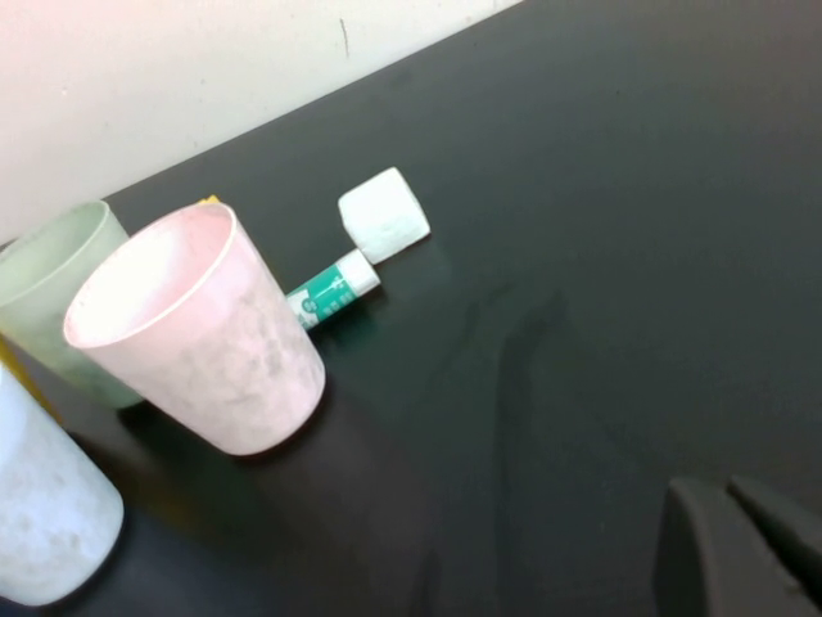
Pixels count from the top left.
Q: Looking at the pink cup, how wide is it? Measure in centimetres.
A: About 6.0 cm
Q: Pick the nearer of the green-labelled tube and the pink cup.
A: The pink cup
Q: What's your best estimate of how long the pink cup is? Measure in centimetres.
A: About 9.5 cm
